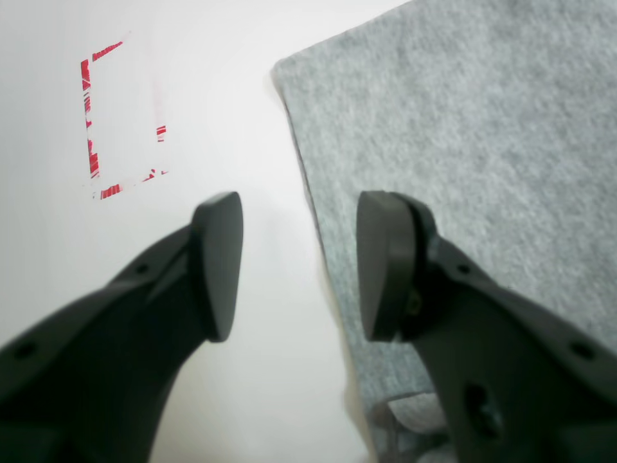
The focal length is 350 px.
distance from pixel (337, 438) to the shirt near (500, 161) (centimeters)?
17.5 centimeters
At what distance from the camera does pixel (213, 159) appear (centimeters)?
26.5 centimeters
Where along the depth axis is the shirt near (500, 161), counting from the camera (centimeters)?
19.3 centimeters
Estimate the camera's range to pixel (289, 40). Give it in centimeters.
27.1 centimeters
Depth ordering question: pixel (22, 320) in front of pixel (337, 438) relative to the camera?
no
